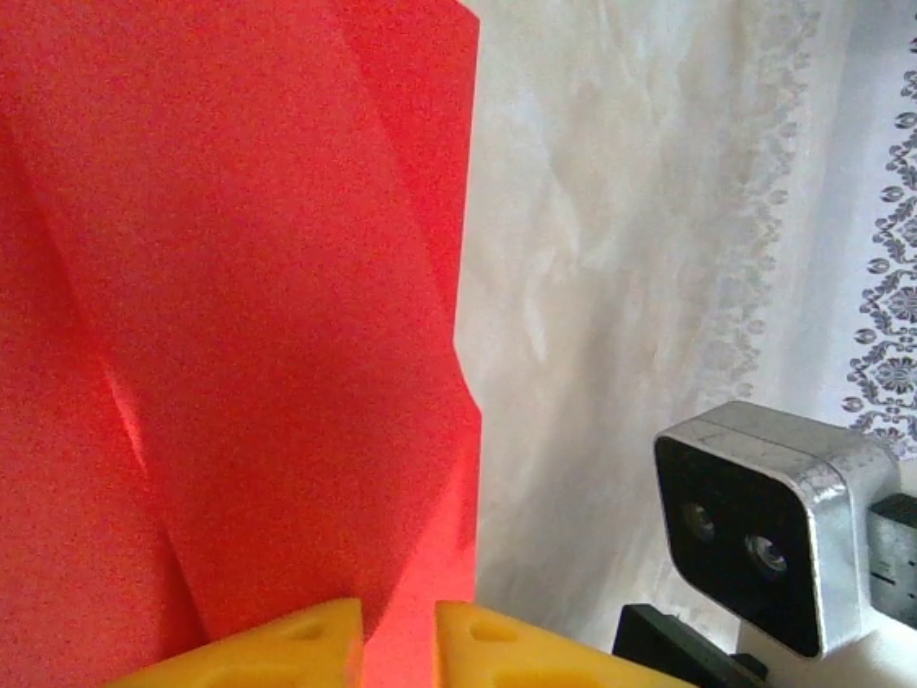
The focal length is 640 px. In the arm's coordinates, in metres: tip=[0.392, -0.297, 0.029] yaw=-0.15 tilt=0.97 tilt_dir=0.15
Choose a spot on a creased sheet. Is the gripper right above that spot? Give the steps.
Creased sheet: at (208, 326)
Where the gripper would land: (374, 621)
Error right in the image ~ -0.024 m
Error up in the image ~ 0.046 m
Image right, in the arm's axes = (cos(yaw), sin(yaw)) = (cos(-0.15), sin(-0.15)) = (0.989, -0.149)
Image up, in the arm's axes = (-sin(yaw), cos(yaw)) = (0.149, 0.989)
Move = error right * image right + error up * image up = -0.024 * (0.989, -0.149) + 0.046 * (0.149, 0.989) = (-0.017, 0.049) m
New position = tip + move = (0.392, -0.297) + (-0.017, 0.049) = (0.375, -0.248) m
Length of the move = sqrt((-0.017)**2 + 0.049**2) = 0.052 m
Lined up (within 0.02 m)? 0.052 >= 0.02, so no
